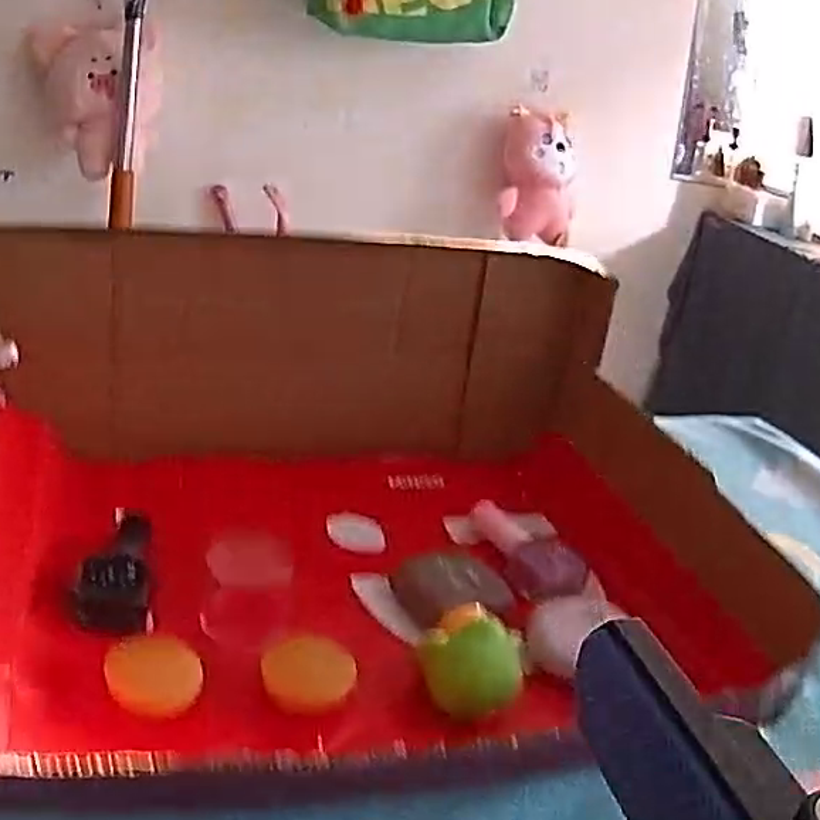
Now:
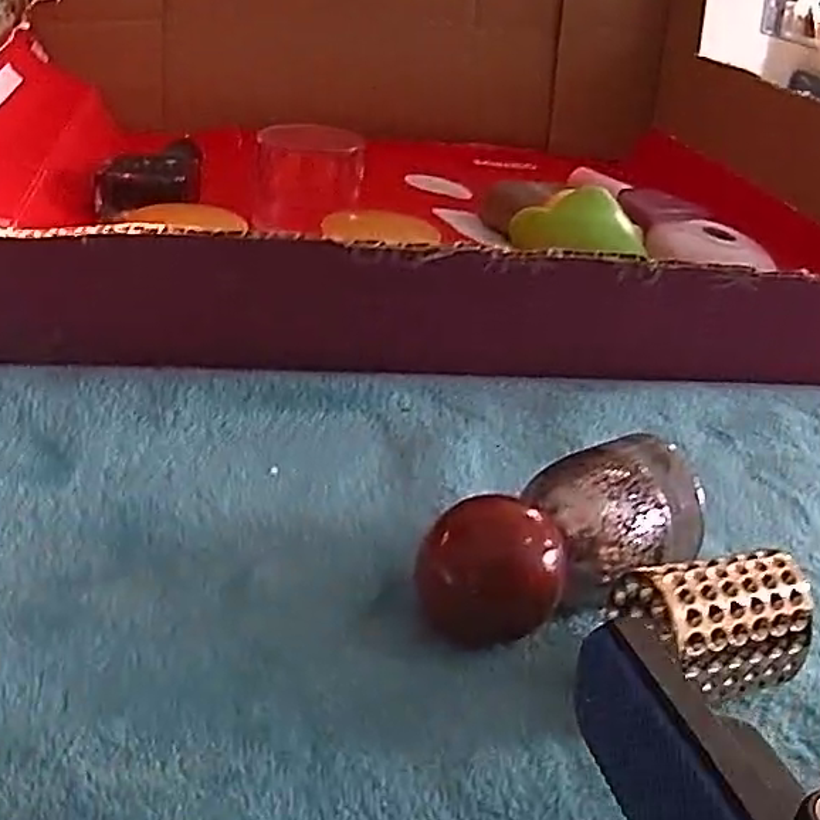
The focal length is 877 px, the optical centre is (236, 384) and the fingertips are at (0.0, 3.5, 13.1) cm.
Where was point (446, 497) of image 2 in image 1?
out of view
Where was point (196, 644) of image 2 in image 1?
out of view
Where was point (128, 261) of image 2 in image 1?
[125, 784]
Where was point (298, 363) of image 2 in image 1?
[247, 806]
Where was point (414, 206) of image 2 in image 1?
[337, 598]
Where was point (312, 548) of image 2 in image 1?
out of view
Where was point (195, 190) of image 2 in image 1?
[152, 604]
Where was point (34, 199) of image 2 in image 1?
[24, 619]
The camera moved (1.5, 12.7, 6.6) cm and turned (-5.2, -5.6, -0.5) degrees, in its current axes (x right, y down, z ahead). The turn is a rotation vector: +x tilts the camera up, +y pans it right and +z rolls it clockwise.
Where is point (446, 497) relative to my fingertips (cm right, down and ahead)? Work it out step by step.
In image 1: out of view, so can't triangulate
Estimated depth ≈ 18.1 cm
Right of the camera = (x − centre x) × depth / focal length = (446 − 236) × 18.1 / 877 = 4.3 cm
Down from the camera = (y − centre y) × depth / focal length = (497 − 384) × 18.1 / 877 = 2.3 cm
Offset = (right, down, depth) − fingertips = (4.3, 2.3, 18.1) − (0.0, 3.5, 13.1) = (4.3, -1.2, 5.0) cm
Between the fingers? no
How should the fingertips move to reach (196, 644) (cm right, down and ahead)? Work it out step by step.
In image 1: out of view, so can't triangulate
Estimated depth ≈ 14.0 cm
Right of the camera ≈ -0.7 cm
Down from the camera ≈ 4.3 cm
Offset = (right, down, depth) − fingertips = (-0.7, 4.3, 14.0) − (0.0, 3.5, 13.1) = (-0.7, 0.8, 0.9) cm
Between the fingers? maybe
